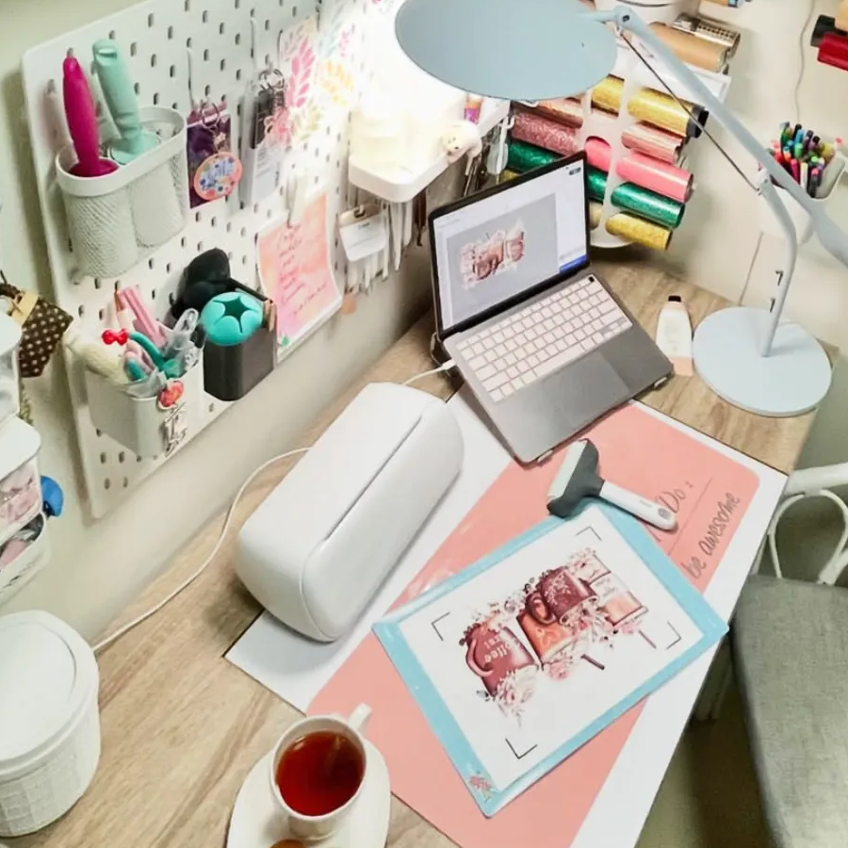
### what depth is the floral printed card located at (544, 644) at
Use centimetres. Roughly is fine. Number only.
146

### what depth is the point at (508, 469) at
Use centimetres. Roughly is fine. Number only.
163

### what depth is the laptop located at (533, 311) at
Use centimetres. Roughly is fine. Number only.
177

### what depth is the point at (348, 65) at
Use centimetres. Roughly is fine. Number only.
147

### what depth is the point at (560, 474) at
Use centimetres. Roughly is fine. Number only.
160

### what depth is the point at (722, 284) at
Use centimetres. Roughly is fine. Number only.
196

